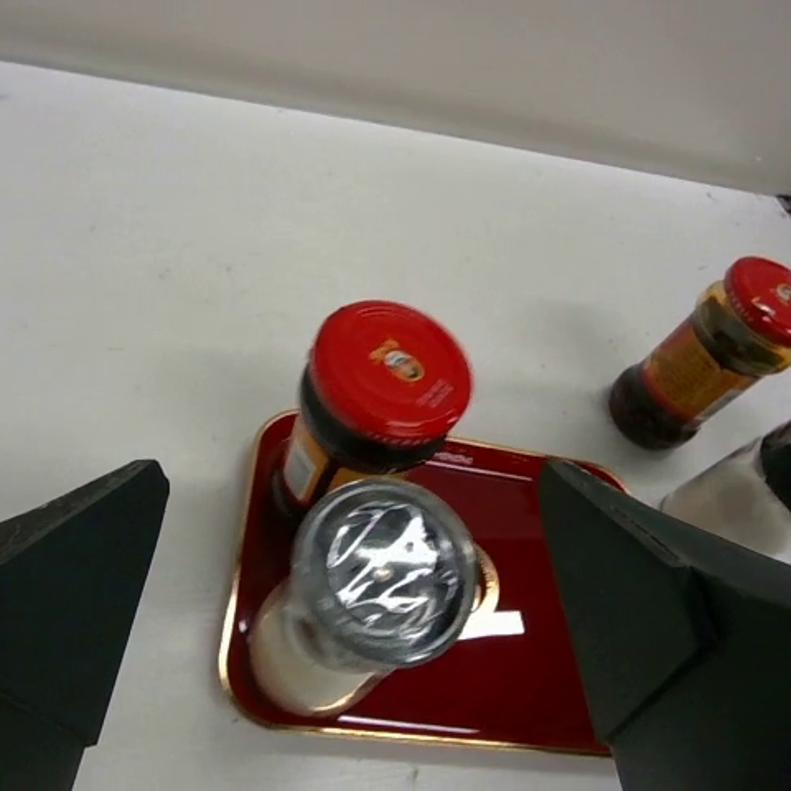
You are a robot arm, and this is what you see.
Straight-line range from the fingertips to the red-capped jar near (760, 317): 30.6 cm.
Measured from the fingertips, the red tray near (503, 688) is 23.7 cm away.
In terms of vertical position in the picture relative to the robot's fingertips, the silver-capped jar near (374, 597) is further down.
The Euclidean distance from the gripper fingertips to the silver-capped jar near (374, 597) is 6.7 cm.
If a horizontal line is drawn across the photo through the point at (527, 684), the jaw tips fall above it.
